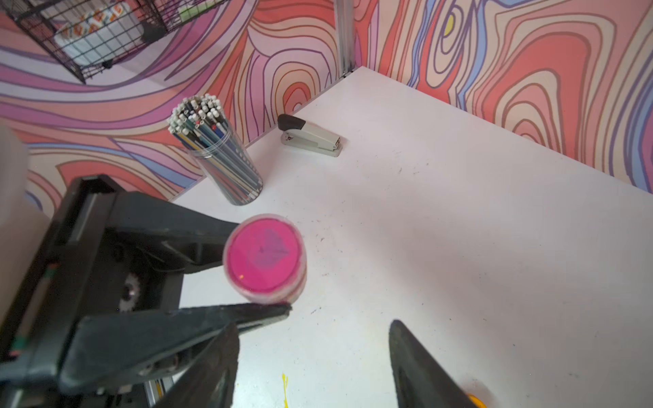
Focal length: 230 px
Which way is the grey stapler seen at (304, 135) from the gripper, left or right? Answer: left
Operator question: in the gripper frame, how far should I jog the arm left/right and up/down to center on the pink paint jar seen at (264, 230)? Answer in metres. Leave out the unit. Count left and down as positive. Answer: [0.023, -0.034]
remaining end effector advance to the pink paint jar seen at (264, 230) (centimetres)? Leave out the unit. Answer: 2.0
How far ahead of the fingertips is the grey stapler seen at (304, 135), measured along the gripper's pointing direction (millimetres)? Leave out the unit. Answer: 441
